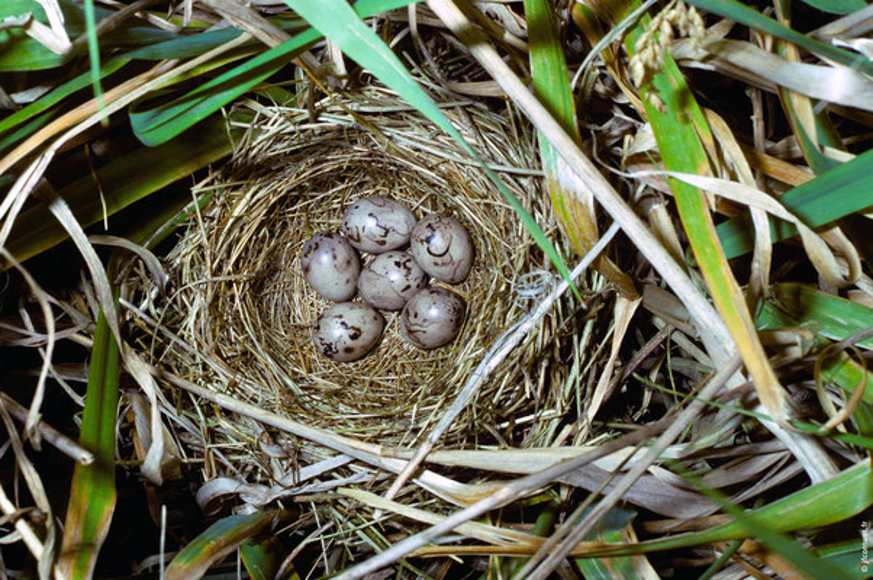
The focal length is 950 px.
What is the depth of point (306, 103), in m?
0.26
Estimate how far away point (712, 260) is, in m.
0.20
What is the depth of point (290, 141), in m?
0.26
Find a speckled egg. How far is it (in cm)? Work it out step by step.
Location: (377, 224)
Endpoints: (342, 224), (414, 225)
Apparent span = √((414 − 342)² + (225 − 224)²) = 72 px
True span ≈ 2.2 cm
Distance from the camera = focal length × true span ÷ apparent span = 950 × 2.2 ÷ 72 = 29.0 cm
